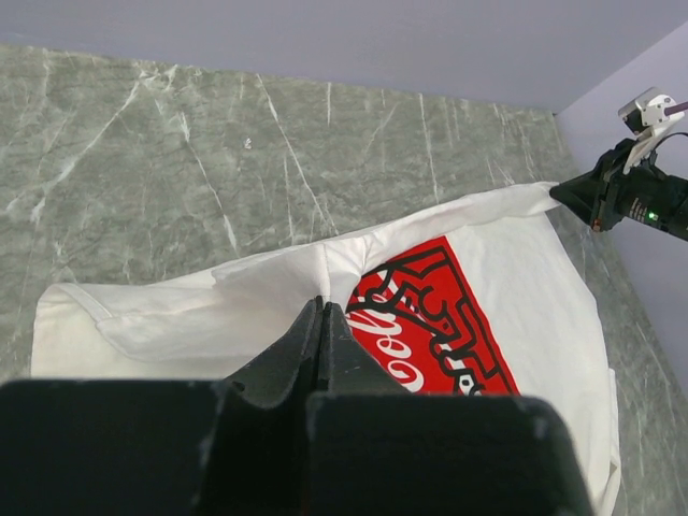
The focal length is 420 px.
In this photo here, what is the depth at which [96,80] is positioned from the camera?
0.367 meters

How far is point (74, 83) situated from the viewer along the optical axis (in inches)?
14.03

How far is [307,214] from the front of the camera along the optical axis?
42.5cm

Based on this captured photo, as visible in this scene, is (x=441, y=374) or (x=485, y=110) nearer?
(x=441, y=374)

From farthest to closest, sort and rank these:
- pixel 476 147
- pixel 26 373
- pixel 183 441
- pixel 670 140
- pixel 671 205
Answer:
1. pixel 670 140
2. pixel 476 147
3. pixel 671 205
4. pixel 26 373
5. pixel 183 441

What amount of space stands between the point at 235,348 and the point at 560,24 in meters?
0.569

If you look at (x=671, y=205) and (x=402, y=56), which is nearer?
(x=671, y=205)

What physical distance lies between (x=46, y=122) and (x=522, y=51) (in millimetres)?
571

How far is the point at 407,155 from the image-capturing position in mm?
529

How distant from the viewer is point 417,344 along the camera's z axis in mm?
430

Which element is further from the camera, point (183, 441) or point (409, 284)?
point (409, 284)

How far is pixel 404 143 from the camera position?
53.4cm

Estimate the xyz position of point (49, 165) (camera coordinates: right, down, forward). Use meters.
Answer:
(-0.228, -0.075, 0.324)

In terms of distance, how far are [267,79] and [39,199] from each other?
0.260 m

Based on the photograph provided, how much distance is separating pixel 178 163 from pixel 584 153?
27.93 inches

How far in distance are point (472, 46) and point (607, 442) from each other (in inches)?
20.56

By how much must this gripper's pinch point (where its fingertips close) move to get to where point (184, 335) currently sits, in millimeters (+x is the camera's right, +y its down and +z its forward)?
(-115, 40, 171)

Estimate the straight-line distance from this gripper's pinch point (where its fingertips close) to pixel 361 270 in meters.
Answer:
0.273

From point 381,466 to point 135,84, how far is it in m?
0.440

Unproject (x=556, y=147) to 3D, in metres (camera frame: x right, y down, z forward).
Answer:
(0.370, -0.196, 0.724)

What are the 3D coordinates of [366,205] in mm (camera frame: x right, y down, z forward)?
(26, -61, 465)

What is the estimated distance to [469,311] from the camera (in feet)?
1.581

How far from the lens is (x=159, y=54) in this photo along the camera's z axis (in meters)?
0.400

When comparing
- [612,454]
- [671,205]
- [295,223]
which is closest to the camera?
[295,223]

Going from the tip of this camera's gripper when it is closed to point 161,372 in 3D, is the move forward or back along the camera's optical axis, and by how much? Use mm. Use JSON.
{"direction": "forward", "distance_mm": 163}

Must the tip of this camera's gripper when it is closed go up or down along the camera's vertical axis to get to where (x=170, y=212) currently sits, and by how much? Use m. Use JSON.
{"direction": "up", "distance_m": 0.059}

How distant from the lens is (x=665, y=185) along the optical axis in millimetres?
450
